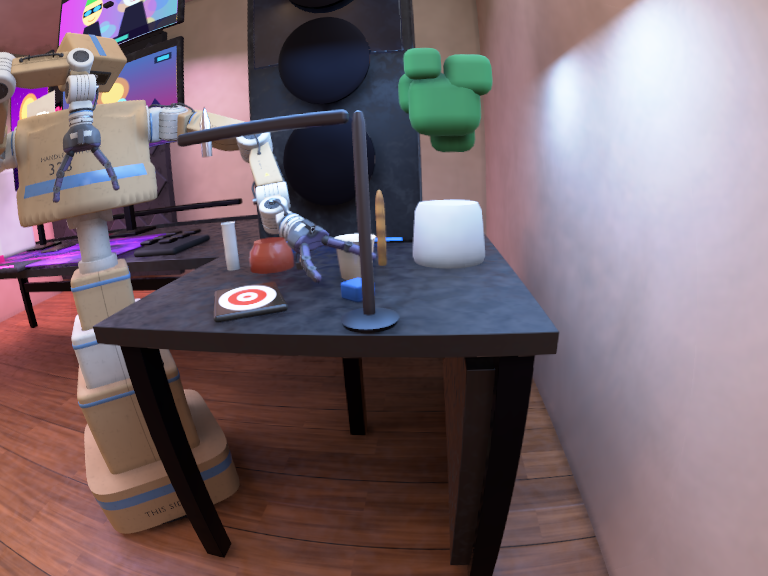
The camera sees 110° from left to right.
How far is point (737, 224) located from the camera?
1.470 feet

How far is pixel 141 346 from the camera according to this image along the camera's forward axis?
26.22 inches

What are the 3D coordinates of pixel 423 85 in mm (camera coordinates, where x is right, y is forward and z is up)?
(94, 863, 482)

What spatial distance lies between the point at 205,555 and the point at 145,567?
198mm

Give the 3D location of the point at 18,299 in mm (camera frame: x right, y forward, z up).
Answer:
(-3975, 3050, -125)

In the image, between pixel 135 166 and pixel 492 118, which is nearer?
pixel 135 166

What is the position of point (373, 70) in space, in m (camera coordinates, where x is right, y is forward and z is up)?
(-0.032, 1.106, 0.671)

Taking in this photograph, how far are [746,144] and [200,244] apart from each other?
170.9 centimetres

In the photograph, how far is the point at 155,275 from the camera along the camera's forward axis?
3815 millimetres

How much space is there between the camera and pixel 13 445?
47.28 inches

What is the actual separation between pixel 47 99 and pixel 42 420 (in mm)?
1720

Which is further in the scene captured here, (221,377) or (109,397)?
(221,377)

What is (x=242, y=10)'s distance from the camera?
9.539 feet

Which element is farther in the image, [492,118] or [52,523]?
[492,118]

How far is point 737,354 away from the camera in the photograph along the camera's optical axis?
45.0 cm

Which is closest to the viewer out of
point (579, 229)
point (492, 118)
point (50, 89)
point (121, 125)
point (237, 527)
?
point (121, 125)

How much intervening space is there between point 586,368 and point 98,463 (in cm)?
160.2

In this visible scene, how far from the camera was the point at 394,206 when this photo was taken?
123.2 centimetres

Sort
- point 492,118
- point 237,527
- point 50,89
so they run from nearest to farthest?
point 237,527
point 50,89
point 492,118

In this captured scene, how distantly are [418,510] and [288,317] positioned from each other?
0.80m

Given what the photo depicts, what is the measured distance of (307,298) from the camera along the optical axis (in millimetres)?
784

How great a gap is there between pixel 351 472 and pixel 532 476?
2.043 ft

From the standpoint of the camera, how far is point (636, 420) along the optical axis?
2.560 feet
